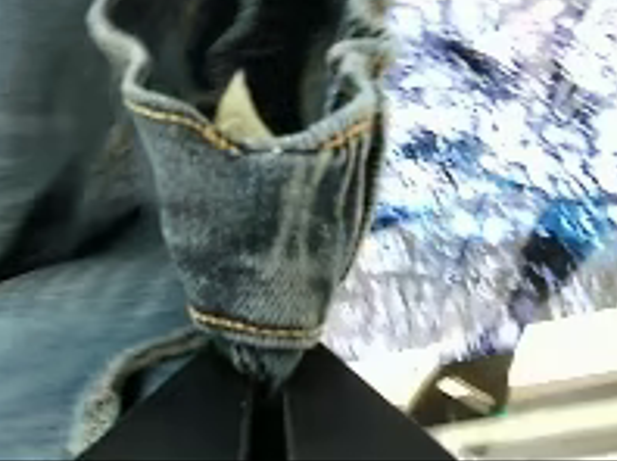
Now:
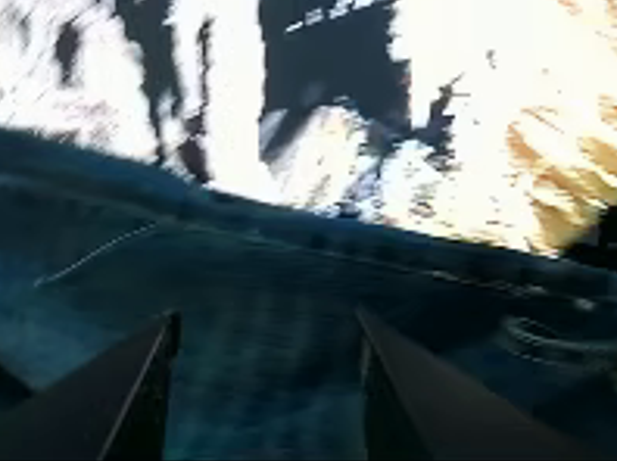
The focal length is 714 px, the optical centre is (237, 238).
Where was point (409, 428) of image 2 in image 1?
on the gripper
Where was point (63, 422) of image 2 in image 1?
on the gripper
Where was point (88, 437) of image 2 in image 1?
on the gripper
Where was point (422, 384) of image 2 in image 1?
on the gripper
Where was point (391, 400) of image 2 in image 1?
on the gripper
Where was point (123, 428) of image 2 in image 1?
on the gripper
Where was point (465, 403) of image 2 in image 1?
on the gripper
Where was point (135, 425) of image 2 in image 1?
on the gripper
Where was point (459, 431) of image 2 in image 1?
on the gripper
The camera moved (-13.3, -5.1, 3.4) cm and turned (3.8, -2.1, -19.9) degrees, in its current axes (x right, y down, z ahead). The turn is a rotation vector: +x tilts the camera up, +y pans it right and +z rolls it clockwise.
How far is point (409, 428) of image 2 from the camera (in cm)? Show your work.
Same point in image 1: it moves with the camera, so can't triangulate
Depth: about 12.5 cm
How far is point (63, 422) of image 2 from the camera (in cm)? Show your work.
Same point in image 1: it moves with the camera, so can't triangulate
Depth: about 10.9 cm
